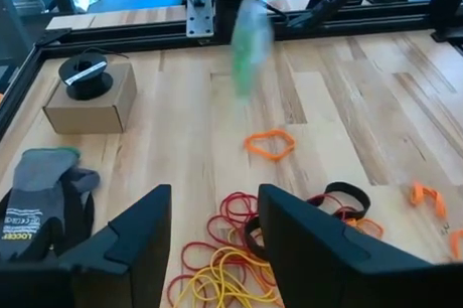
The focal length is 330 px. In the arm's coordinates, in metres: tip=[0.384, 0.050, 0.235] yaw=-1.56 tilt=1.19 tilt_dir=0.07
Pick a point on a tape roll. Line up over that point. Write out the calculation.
Tape roll: pixel (91, 92)
Going straight down, the gripper lands: below the image
Error right in the image ≈ -0.164 m
Error up in the image ≈ 0.310 m
Image right, in the arm's axes = (cos(yaw), sin(yaw)) = (cos(-1.56), sin(-1.56)) = (0.011, -1.000)
Image up, in the arm's axes = (-sin(yaw), cos(yaw)) = (1.000, 0.011)
Move = error right × image right + error up × image up = -0.164 × (0.011, -1.000) + 0.310 × (1.000, 0.011) = (0.308, 0.167) m
New position = tip + move = (0.384, 0.050) + (0.308, 0.167) = (0.692, 0.217) m
Distance to move = √(0.308² + 0.167²) = 0.350 m
Lined up before moving (within 0.02 m)? 0.350 ≥ 0.02, so no
